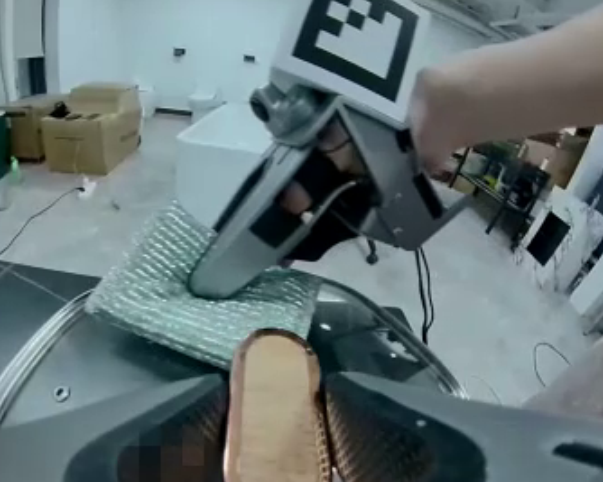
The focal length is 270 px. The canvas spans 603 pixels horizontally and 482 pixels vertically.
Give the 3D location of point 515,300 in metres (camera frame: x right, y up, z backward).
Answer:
(1.690, -0.457, -1.847)

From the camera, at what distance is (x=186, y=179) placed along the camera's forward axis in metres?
1.29

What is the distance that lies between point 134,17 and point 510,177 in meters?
5.78

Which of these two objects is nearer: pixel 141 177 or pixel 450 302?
pixel 450 302

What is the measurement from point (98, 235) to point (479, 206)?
426.0 centimetres

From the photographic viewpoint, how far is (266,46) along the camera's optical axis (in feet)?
12.25

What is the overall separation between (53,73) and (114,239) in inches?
122.50

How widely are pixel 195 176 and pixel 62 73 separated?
3.24m

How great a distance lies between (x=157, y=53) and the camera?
3521 mm

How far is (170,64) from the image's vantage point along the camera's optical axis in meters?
3.66

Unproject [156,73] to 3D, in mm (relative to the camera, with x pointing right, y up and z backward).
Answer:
(-2344, 2817, -3695)

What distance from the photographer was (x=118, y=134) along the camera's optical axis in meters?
1.96

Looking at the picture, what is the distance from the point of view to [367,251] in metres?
1.84

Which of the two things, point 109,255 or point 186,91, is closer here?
point 109,255

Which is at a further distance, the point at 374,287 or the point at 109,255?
the point at 374,287

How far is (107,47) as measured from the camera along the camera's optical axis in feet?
10.02

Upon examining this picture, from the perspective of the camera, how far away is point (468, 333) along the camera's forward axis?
1.43m

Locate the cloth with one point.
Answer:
(159, 286)
